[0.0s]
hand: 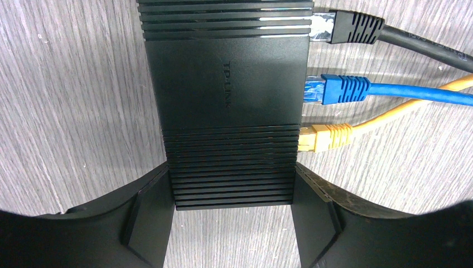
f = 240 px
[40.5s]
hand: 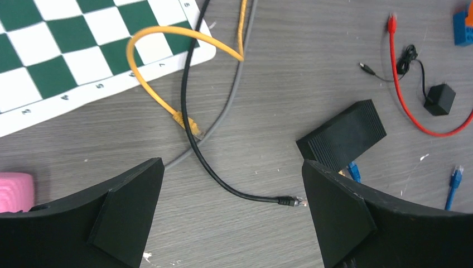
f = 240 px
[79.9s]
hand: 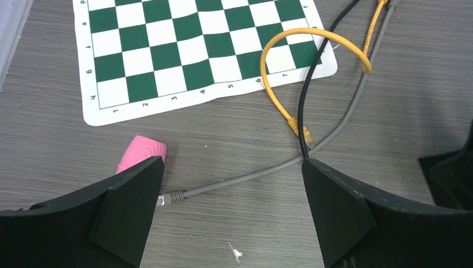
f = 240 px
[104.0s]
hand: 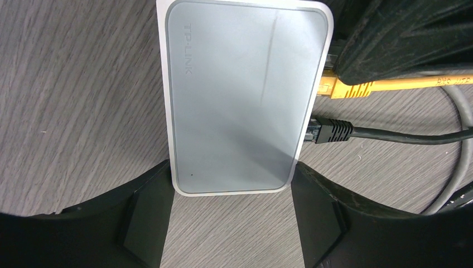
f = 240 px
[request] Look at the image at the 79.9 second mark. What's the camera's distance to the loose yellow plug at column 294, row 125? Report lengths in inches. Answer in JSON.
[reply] {"estimate_in": 11.6}
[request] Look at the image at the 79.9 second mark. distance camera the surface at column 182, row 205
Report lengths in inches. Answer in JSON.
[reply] {"estimate_in": 10.9}
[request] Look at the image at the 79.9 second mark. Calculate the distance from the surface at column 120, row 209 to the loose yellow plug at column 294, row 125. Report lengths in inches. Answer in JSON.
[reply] {"estimate_in": 9.2}
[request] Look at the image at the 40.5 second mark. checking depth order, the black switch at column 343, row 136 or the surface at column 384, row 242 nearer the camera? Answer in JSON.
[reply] {"estimate": "surface at column 384, row 242"}
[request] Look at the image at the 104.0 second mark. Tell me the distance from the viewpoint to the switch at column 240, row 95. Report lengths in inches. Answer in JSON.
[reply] {"estimate_in": 4.2}
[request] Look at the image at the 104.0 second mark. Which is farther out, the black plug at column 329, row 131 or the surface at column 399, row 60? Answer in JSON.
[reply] {"estimate": "black plug at column 329, row 131"}
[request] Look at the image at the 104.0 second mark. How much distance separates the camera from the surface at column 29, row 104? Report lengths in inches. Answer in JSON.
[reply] {"estimate_in": 4.7}
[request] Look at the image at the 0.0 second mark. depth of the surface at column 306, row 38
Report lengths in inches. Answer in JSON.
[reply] {"estimate_in": 3.7}
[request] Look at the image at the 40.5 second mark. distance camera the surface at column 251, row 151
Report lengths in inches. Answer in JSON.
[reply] {"estimate_in": 12.9}
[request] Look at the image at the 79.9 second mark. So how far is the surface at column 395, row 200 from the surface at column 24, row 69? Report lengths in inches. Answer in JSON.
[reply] {"estimate_in": 16.5}
